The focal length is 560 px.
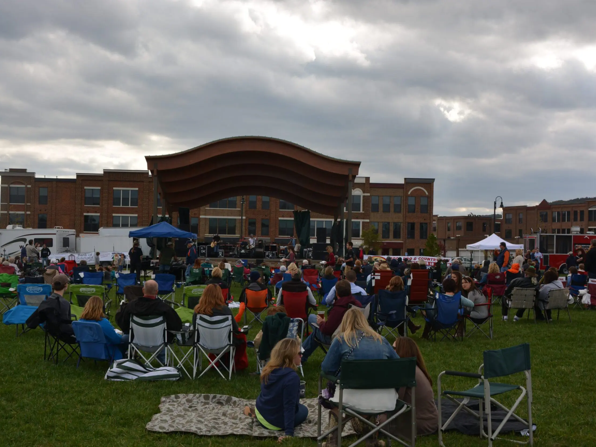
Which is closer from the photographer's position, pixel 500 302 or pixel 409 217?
pixel 500 302

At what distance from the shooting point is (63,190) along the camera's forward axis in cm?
5387

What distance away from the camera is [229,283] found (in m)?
16.5

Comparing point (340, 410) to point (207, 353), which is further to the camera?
point (207, 353)

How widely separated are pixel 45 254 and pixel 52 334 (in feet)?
72.9

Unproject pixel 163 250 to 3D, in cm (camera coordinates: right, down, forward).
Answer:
(-470, 93, 1942)

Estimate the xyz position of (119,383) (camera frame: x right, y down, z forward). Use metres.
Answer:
(-2.24, 2.01, 6.95)

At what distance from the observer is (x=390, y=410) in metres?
4.59

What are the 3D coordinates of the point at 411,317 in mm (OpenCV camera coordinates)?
(2698, 2217, 13235)

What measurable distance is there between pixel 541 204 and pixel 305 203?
59.4 meters

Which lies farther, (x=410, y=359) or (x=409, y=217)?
(x=409, y=217)

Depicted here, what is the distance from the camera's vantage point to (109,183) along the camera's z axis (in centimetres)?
5340

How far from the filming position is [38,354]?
8.54m

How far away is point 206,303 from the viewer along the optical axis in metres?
7.50

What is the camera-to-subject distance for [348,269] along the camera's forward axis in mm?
12384

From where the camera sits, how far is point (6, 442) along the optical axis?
4944mm

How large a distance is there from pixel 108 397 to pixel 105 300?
8.66 metres

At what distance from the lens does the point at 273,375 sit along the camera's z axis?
548 centimetres

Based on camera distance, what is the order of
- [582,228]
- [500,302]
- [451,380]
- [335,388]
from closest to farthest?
[335,388], [451,380], [500,302], [582,228]

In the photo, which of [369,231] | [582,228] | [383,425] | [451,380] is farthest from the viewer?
[582,228]

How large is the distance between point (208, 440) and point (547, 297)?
9537mm

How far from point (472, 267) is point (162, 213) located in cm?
1465

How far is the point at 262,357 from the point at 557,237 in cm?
2796
